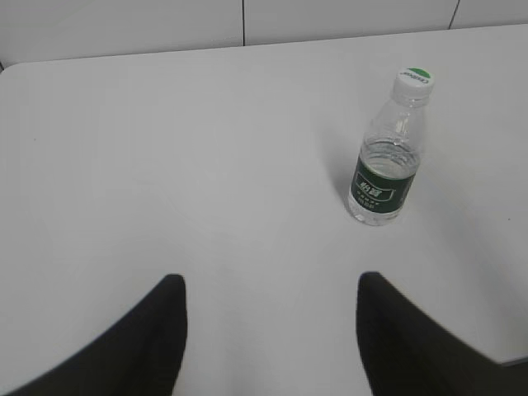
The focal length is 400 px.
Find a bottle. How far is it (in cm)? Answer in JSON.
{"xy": [384, 169], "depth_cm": 38.3}
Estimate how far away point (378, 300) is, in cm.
10.0
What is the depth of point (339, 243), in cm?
43.4
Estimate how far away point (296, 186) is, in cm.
49.3
